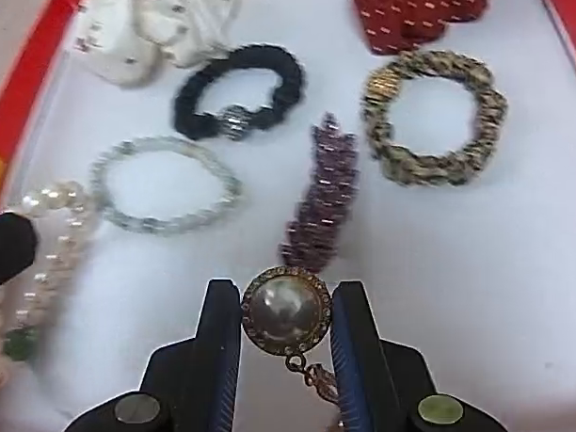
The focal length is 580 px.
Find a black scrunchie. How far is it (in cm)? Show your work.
Location: (233, 120)
Edges: (174, 117), (302, 69)
Apparent size = sqrt((302 - 174)^2 + (117 - 69)^2) = 137 px
Real size ≈ 5.8 cm
Distance = focal length * real size / apparent size = 580 * 5.8 / 137 = 24.6 cm
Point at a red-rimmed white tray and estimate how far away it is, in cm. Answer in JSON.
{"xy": [548, 286], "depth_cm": 15.9}
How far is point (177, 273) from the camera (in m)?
0.200
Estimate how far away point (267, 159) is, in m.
0.219
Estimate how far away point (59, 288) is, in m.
0.211
